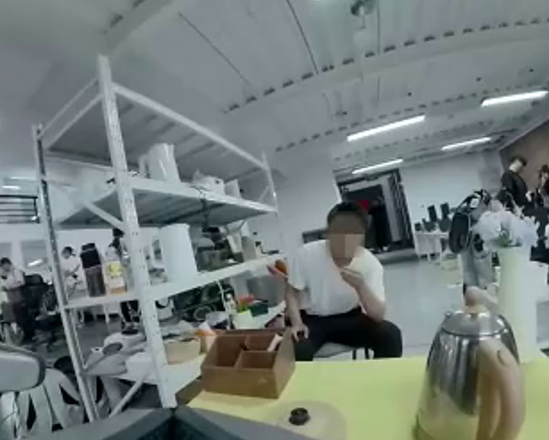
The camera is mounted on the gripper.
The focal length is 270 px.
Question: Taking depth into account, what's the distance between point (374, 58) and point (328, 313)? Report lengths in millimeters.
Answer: About 2847 mm.

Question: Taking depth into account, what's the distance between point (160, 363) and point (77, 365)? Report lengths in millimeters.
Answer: About 578 mm.

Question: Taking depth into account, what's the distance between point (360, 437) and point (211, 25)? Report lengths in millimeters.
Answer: About 2622 mm.

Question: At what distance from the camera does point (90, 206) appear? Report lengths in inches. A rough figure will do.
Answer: Depth: 36 in.

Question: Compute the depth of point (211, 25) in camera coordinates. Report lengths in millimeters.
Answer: About 2044 mm from the camera.

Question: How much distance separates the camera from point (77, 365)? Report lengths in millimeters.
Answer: It's roughly 923 mm from the lens.

